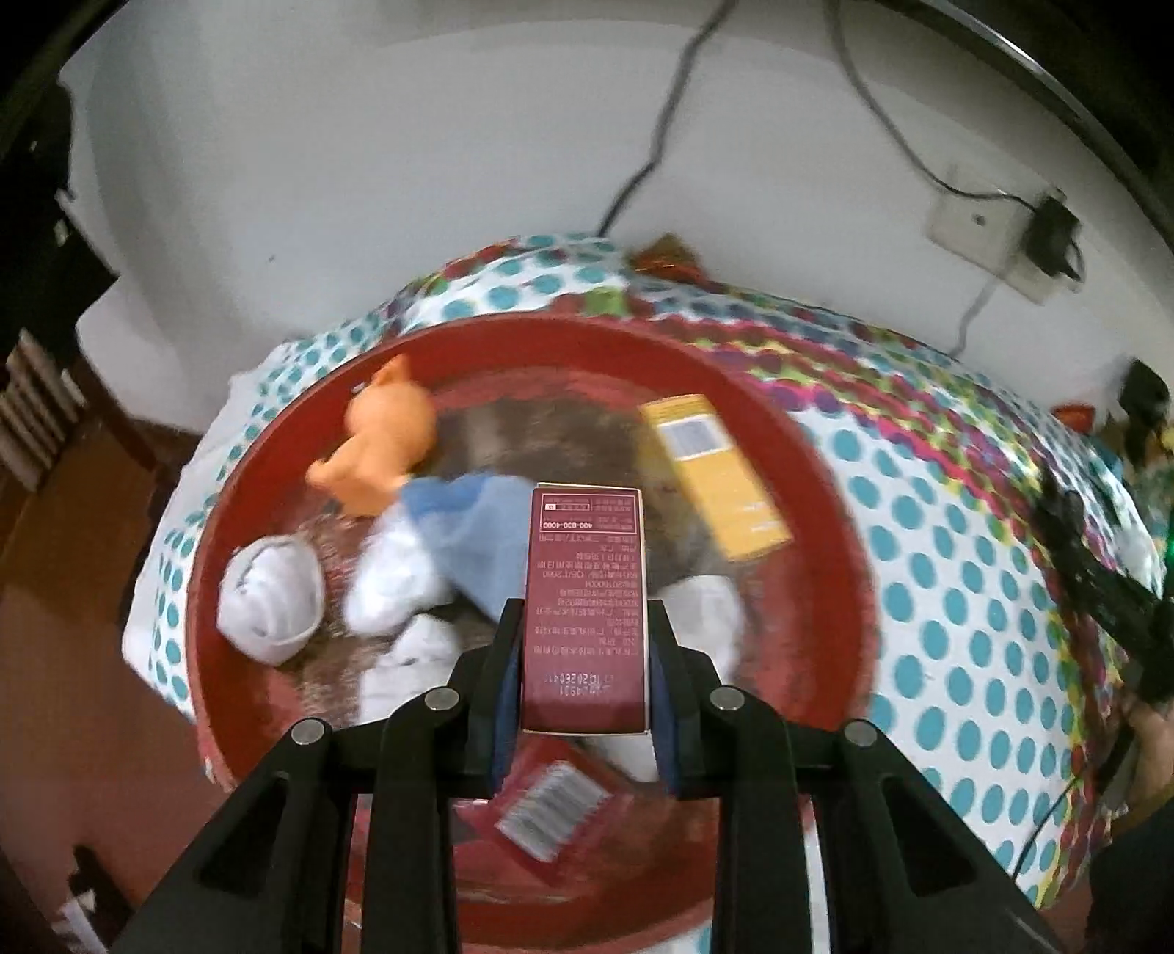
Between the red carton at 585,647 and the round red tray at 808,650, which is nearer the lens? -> The red carton.
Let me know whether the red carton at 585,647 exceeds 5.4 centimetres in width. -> No.
